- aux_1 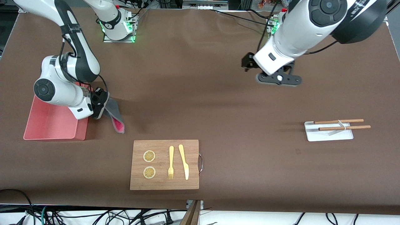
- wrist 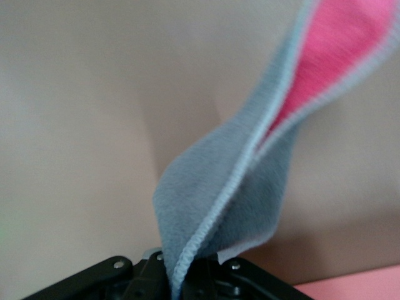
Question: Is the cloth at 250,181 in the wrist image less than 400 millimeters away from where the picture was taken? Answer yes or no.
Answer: Yes

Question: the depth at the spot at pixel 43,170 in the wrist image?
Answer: 303 millimeters

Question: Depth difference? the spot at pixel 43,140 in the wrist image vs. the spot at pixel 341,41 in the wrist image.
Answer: 112 millimeters

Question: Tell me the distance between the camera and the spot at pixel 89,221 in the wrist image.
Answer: 301 millimeters

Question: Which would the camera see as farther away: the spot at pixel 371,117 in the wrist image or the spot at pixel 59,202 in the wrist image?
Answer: The spot at pixel 59,202 in the wrist image

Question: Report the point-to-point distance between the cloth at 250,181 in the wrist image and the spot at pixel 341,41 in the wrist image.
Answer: 128 millimeters

